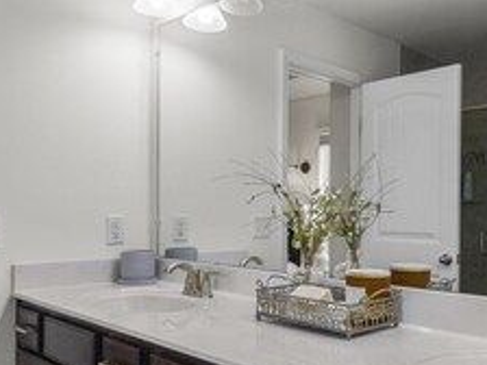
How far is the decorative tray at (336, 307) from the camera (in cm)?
144.3
